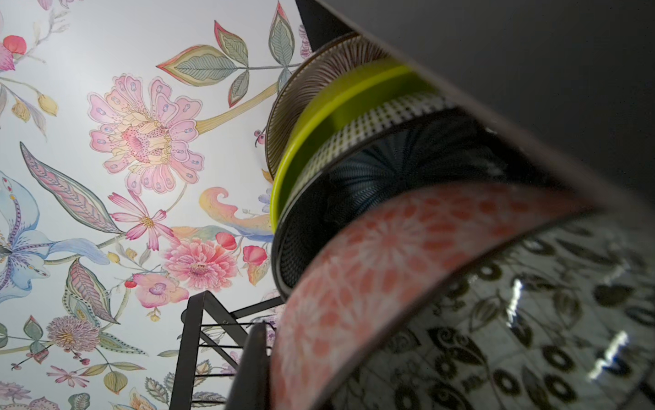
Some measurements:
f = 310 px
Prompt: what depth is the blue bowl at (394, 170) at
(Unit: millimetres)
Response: 146

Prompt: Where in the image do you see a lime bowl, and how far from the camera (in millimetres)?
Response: (326, 128), 106 mm

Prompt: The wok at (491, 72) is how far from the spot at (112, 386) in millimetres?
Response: Can't see any wok

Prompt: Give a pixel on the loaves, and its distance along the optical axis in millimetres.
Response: Not in view

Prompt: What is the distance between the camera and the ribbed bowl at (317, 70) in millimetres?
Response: 135

